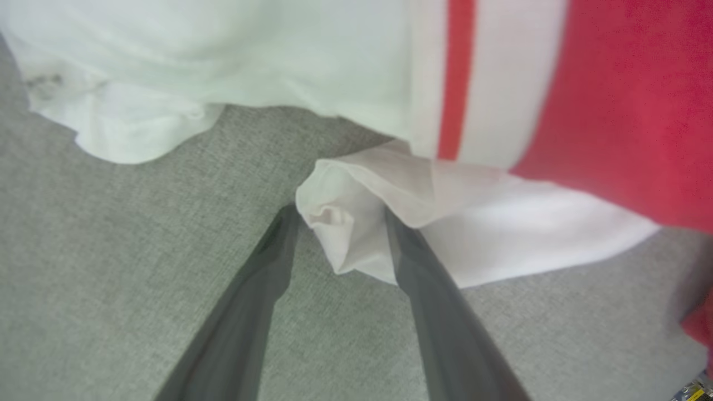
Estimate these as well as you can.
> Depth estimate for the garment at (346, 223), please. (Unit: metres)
about 0.088m
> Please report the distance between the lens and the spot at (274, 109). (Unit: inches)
about 3.4in
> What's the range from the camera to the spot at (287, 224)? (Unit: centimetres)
about 8.8cm
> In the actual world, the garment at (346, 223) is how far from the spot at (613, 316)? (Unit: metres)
about 0.123m
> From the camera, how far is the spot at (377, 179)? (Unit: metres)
about 0.080m
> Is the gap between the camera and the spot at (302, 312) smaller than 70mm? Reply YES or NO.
NO
